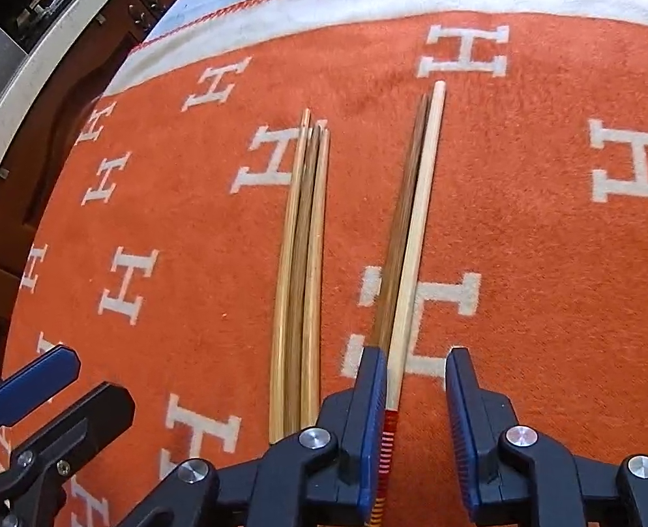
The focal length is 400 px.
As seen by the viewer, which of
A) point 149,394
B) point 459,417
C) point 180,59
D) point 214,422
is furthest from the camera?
point 180,59

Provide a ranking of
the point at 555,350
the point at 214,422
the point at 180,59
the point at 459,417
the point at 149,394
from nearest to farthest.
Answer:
the point at 459,417, the point at 555,350, the point at 214,422, the point at 149,394, the point at 180,59

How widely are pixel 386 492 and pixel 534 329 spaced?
0.08m

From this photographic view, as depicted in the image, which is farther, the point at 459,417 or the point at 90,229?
the point at 90,229

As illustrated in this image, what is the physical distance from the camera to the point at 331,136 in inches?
7.70

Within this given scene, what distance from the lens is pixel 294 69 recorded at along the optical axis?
0.23 m

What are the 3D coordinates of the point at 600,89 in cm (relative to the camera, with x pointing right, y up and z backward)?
(12.6, 8.5, -14.4)

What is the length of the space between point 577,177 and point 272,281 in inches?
5.41

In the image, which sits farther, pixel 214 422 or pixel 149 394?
pixel 149 394

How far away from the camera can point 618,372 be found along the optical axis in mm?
106

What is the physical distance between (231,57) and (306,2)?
0.07 metres

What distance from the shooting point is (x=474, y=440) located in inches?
2.93

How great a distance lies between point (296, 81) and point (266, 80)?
0.082 ft

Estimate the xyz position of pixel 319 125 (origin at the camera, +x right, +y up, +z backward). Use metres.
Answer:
(-0.004, 0.070, -0.197)

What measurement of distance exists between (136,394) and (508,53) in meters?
0.27

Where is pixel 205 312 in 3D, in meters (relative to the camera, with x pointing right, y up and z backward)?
(-0.058, -0.023, -0.189)

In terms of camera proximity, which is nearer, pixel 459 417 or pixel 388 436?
pixel 459 417

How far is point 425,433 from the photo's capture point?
12.9 cm

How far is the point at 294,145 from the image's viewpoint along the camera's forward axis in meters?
0.20

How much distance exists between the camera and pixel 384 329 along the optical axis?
14.6cm

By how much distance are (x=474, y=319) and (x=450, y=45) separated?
150 millimetres

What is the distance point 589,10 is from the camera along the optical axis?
0.16 metres

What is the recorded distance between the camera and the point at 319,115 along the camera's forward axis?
0.674ft
